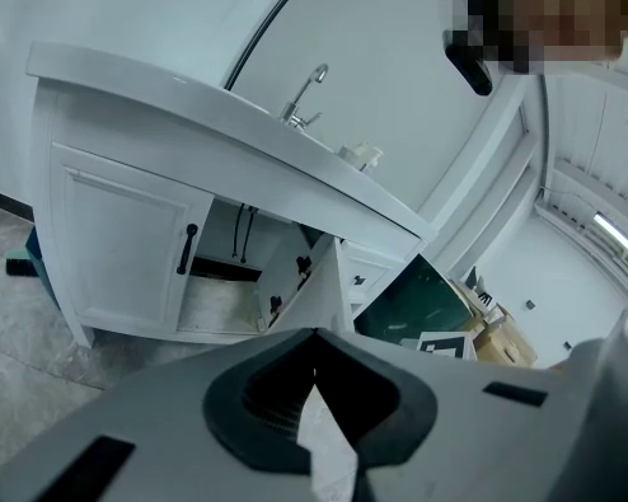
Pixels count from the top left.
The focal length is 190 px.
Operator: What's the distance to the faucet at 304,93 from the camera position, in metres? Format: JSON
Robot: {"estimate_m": 0.528}
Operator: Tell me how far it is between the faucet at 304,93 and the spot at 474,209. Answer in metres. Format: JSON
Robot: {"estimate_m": 2.306}
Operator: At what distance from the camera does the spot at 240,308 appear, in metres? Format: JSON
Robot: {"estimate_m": 0.661}
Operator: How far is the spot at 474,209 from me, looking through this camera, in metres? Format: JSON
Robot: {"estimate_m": 1.828}
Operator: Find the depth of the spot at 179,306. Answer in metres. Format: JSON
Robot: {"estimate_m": 0.405}
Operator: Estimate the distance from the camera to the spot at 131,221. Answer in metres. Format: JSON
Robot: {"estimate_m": 0.245}
